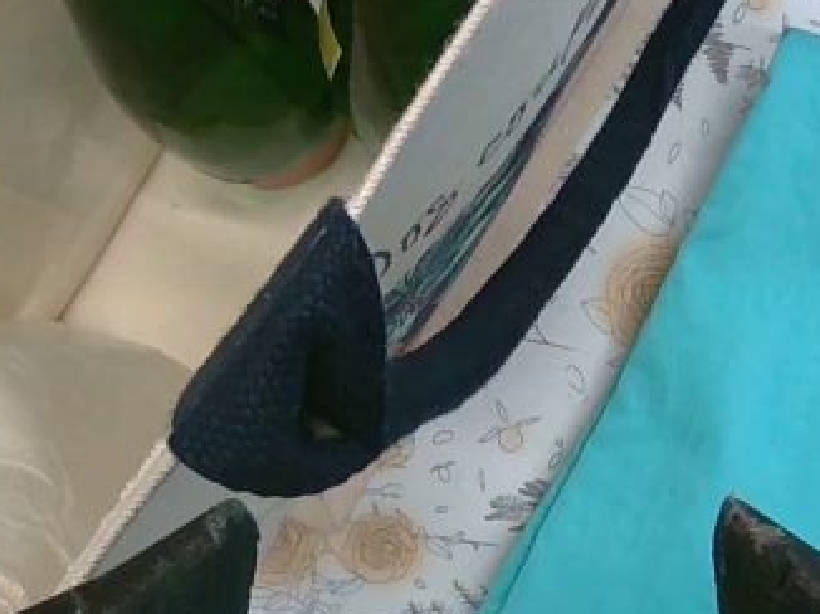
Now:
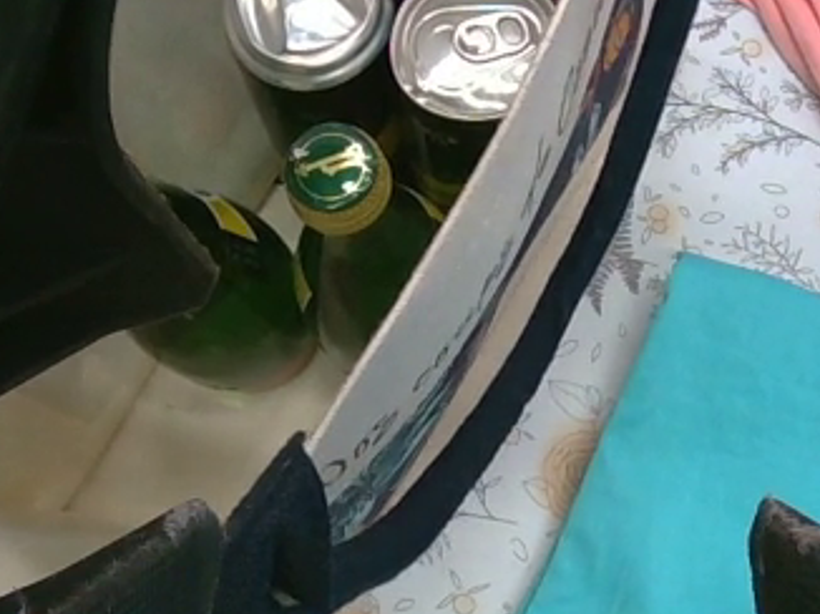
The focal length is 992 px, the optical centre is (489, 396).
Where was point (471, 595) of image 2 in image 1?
[519, 428]
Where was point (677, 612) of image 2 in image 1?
[757, 455]
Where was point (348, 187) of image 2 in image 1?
out of view
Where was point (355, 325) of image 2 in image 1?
[390, 95]
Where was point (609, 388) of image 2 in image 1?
[687, 196]
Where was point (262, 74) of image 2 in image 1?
out of view
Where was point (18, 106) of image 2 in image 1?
moved
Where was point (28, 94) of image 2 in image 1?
moved
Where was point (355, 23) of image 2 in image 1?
out of view
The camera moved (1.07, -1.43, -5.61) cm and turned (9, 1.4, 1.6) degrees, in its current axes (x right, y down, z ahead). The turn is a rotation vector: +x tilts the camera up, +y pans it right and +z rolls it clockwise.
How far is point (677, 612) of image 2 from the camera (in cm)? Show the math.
Match in image 1: (757, 455)
Lens distortion: small
Corrected for the turn = (757, 455) rotated by (-9, -1.4, -1.6) degrees = (740, 606)
Disparity in x = 740 − 677 = 63 px
Pixels from centre = 740 − 489 = 251 px
Depth = (focal length × move right − pixels from centre × move ahead) ÷ disparity = (992 × 1.07 − 251 × (-5.61)) ÷ 63 = (1061.44 − (-1408.11)) ÷ 63 = 2469.55 ÷ 63 = 39.2 cm
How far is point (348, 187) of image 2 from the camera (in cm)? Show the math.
Match in image 1: out of view, so can't triangulate
Depth by eye ≈ 26.1 cm
